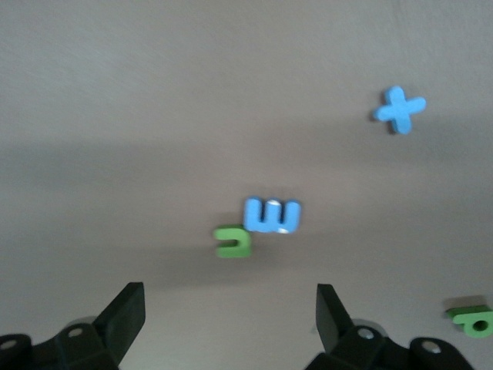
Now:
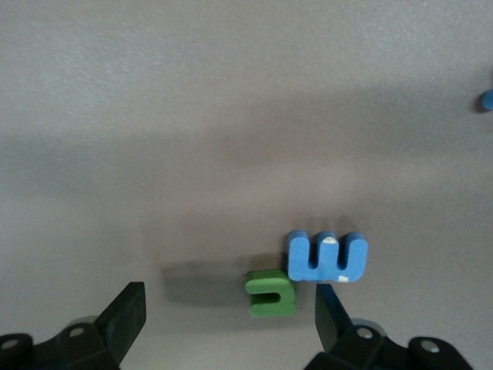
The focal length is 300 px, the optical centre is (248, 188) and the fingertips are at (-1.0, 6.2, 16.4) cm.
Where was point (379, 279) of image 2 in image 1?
[307, 232]
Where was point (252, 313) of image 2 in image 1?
[218, 254]
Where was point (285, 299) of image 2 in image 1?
[242, 244]
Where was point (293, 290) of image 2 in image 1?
[248, 238]
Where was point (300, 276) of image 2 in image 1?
[253, 227]
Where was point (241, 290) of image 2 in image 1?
[211, 238]
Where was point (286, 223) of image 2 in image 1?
[245, 190]
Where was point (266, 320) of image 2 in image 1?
[229, 260]
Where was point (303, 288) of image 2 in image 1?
[254, 236]
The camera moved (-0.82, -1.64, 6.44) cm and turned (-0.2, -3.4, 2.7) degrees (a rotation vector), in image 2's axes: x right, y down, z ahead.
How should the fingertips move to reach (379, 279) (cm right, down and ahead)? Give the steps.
In image 1: (307, 232)
Lens distortion: small
Without the rotation = (307, 232) rotated by (0.2, 3.4, -2.7) degrees = (328, 228)
Shift in x = 328 - 379 = -51 px
Pixels from centre = 328 - 248 = 80 px
Depth = (focal length * move right - pixels from centre * move ahead) / shift = (300 * (-0.82) - 80 * 6.44) / (-51) = (-246 - 515.2) / (-51) = -761.2 / (-51) = 14.9 cm
Right of the camera = (x - centre x) * depth / focal length = (379 - 248) * 14.9 / 300 = 6.5 cm
Down from the camera = (y - centre y) * depth / focal length = (279 - 188) * 14.9 / 300 = 4.5 cm
From the fingertips = (right, down, depth) - fingertips = (6.5, 4.5, 14.9) - (-1.0, 6.2, 16.4) = (7.5, -1.7, -1.5) cm
Would the fingertips close on that exact spot? no
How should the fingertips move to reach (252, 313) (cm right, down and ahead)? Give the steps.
In image 1: (218, 254)
Lens distortion: small
Without the rotation = (218, 254) rotated by (0.2, 3.4, -2.7) degrees = (239, 254)
Shift in y = 254 - 313 = -59 px
Pixels from centre = 254 - 188 = 66 px
Depth = (focal length * move down - pixels from centre * move ahead) / shift = (300 * (-1.64) - 66 * 6.44) / (-59) = (-492 - 425.04) / (-59) = -917.04 / (-59) = 15.5 cm
Right of the camera = (x - centre x) * depth / focal length = (252 - 248) * 15.5 / 300 = 0.2 cm
Down from the camera = (y - centre y) * depth / focal length = (313 - 188) * 15.5 / 300 = 6.5 cm
From the fingertips = (right, down, depth) - fingertips = (0.2, 6.5, 15.5) - (-1.0, 6.2, 16.4) = (1.2, 0.3, -0.9) cm
Would the fingertips close on that exact spot? yes
